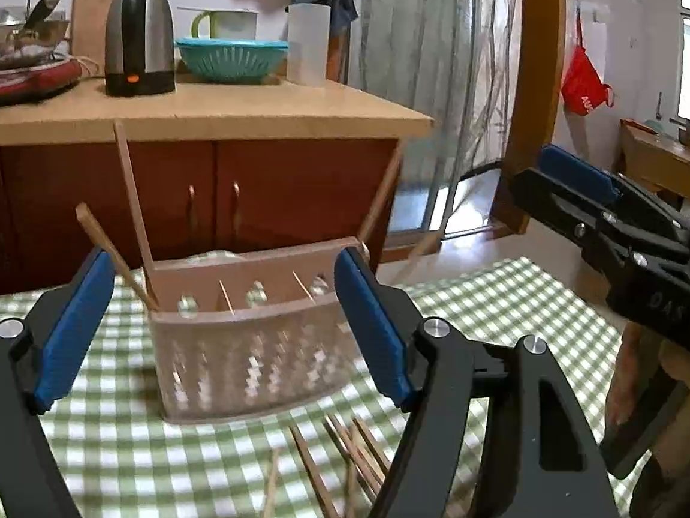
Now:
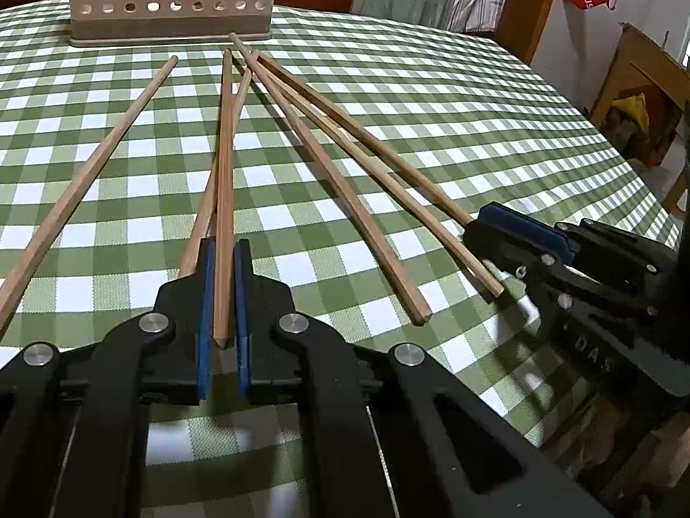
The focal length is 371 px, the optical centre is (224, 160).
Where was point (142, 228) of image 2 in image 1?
out of view
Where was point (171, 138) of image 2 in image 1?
out of view
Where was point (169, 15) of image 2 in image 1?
[264, 402]
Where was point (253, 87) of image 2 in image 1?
[349, 471]
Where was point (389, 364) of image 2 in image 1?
on the gripper
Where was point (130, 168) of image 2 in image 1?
out of view
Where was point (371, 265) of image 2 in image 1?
out of view
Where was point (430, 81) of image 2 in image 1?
hidden
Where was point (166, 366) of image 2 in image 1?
on the gripper
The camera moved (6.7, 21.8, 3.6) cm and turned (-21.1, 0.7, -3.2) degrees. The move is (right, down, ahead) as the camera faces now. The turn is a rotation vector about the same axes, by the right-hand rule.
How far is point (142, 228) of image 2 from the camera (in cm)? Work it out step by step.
Same point in image 1: out of view, so can't triangulate
Estimated depth ≈ 15.2 cm
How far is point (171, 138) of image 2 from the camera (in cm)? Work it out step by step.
Same point in image 1: out of view, so can't triangulate
Estimated depth ≈ 20.1 cm
